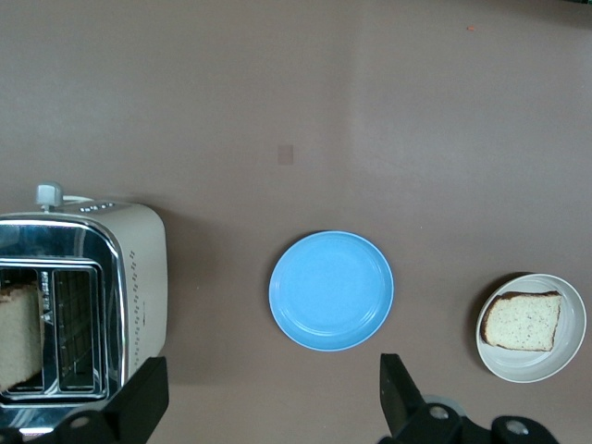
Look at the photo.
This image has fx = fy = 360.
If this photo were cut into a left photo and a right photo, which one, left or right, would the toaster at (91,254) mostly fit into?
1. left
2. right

1. left

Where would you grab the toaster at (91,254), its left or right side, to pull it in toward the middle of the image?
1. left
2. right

2. right

